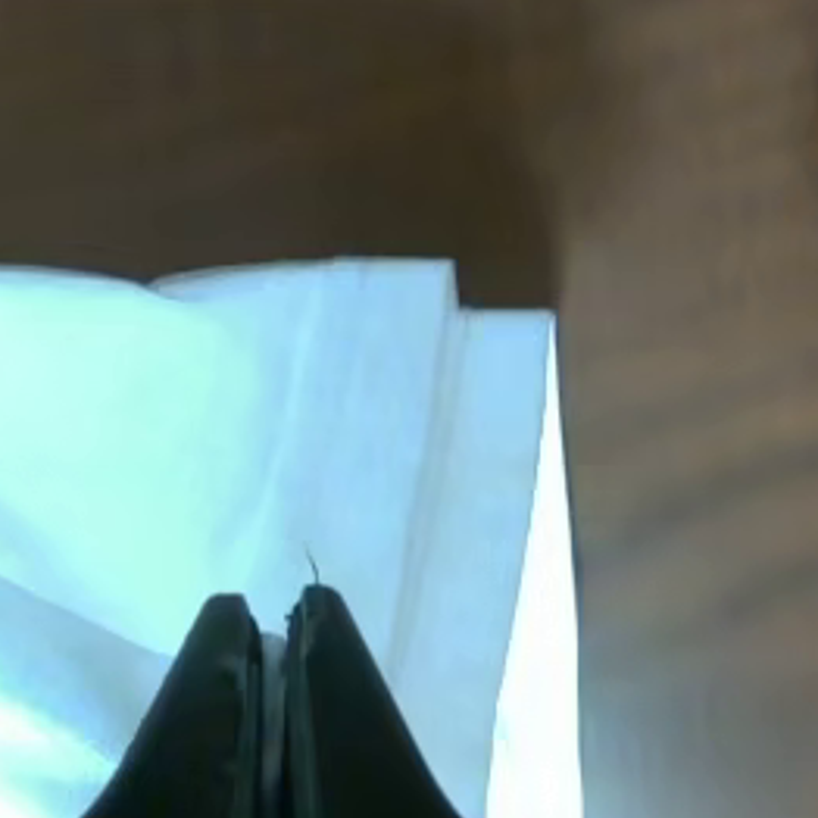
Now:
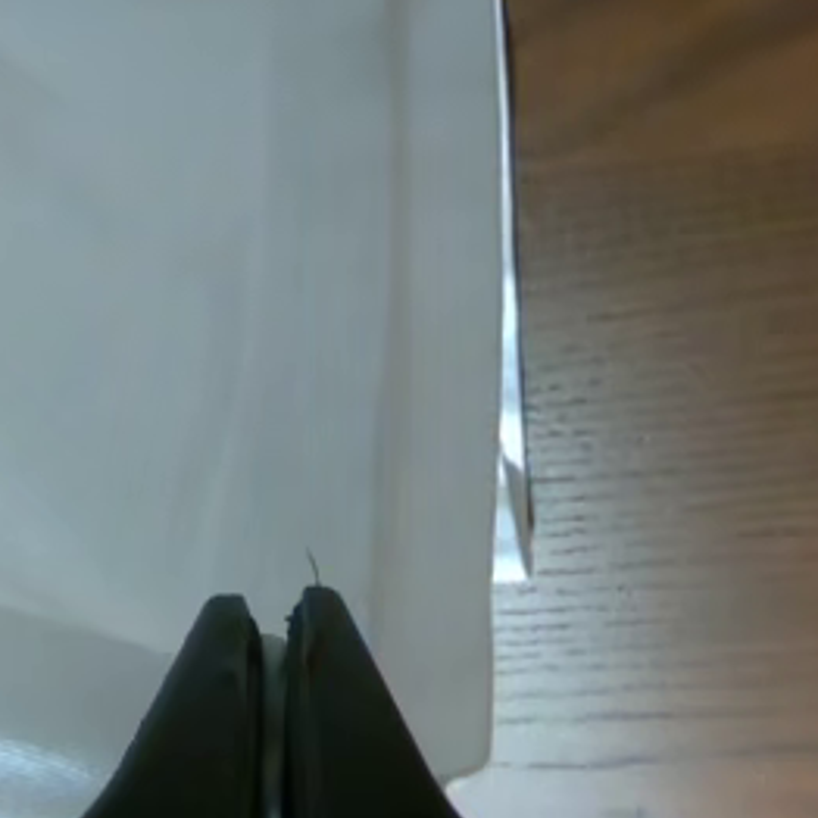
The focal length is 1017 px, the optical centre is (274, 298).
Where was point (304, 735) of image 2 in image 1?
on the gripper
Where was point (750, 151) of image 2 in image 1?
[808, 673]
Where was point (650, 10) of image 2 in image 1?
[711, 550]
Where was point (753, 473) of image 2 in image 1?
out of view
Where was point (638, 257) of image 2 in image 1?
[703, 761]
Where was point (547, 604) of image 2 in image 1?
out of view
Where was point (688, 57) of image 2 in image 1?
[747, 591]
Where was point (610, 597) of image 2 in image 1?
out of view
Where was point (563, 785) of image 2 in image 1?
out of view
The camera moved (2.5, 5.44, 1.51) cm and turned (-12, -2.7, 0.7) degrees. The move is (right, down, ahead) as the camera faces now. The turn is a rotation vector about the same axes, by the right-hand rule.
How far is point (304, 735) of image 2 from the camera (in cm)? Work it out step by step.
In image 1: it moves with the camera, so can't triangulate
Depth by eye: about 6.8 cm
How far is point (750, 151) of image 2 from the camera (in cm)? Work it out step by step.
In image 1: (808, 673)
Lens distortion: small
Corrected for the turn = (808, 673) rotated by (12, 2.7, -0.7) degrees = (844, 445)
Disparity in y = 445 - 151 = 294 px
Pixels from centre = 445 - 298 = 147 px
Depth = (focal length * move down - pixels from centre * move ahead) / disparity = (1017 * 5.44 - 147 * 1.51) / 294 = (5532.48 - 221.97) / 294 = 5310.51 / 294 = 18.1 cm
